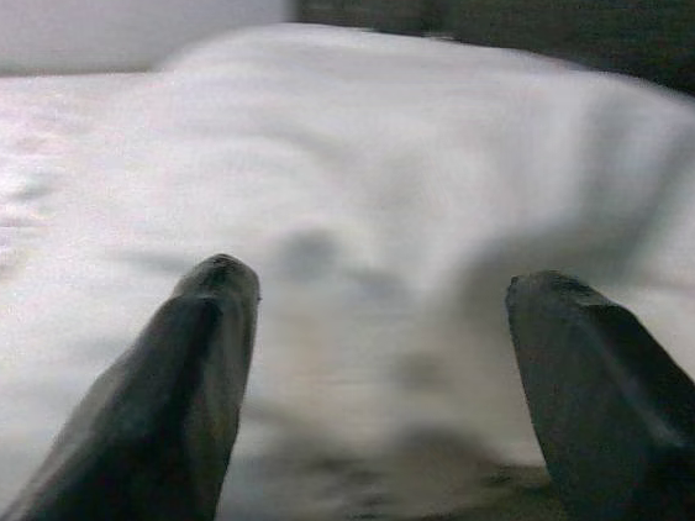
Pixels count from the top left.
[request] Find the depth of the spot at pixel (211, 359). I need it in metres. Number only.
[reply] 0.069
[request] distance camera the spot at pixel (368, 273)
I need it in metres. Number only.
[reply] 0.144
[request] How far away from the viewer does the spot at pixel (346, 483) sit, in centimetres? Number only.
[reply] 16.0
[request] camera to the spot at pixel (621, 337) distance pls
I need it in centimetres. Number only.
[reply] 7.1
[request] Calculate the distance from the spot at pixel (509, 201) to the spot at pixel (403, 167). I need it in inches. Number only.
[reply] 1.3
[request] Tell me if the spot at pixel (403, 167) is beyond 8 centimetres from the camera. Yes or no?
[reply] yes
